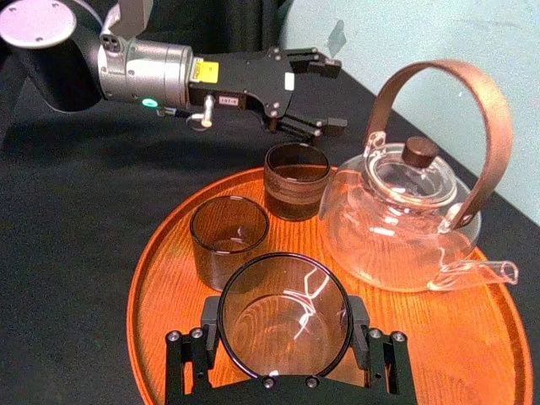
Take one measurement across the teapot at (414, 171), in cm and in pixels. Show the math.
True span ≈ 18.4 cm
Endpoints: (411, 65), (419, 290)
Apparent span = sqrt((419 - 411)^2 + (290 - 65)^2) = 225 px
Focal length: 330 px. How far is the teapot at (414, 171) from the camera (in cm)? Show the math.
Depth = focal length * true span / apparent span = 330 * 18.4 / 225 = 27.0 cm
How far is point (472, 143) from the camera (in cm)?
46.1
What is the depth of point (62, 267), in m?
0.310
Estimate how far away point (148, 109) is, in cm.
53.5
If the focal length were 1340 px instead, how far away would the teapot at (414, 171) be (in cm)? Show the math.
Depth = focal length * true span / apparent span = 1340 * 18.4 / 225 = 109.6 cm
